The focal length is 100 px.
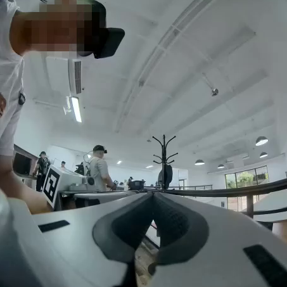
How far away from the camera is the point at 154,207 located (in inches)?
3.78

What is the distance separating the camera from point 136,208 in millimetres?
75

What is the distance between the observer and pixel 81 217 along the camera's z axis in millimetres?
47

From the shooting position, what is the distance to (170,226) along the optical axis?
71 millimetres

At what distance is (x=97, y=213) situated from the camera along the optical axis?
0.054m

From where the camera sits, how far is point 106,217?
5.3 cm

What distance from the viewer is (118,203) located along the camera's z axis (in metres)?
0.073

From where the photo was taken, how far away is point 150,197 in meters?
0.095

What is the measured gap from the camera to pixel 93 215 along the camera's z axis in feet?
0.169
